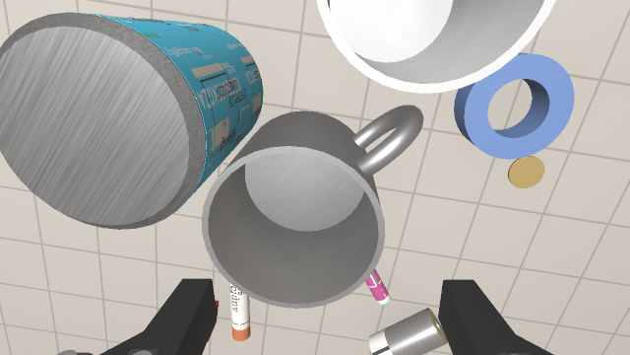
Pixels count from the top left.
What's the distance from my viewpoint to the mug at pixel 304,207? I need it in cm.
It's about 24.1 centimeters away.
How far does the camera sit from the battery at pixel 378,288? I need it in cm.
That's 25.4 centimeters.
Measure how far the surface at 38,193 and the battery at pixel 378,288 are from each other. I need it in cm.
Just about 20.3 centimeters.
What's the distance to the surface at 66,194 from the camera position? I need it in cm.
The camera is 12.7 centimeters from the surface at 66,194.
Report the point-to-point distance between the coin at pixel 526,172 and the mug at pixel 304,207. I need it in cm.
Roughly 14.1 centimeters in a straight line.
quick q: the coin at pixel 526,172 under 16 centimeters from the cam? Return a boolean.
False
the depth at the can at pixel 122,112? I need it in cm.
Somewhere near 11.5 centimeters.
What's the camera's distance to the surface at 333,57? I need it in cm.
21.0 centimeters.
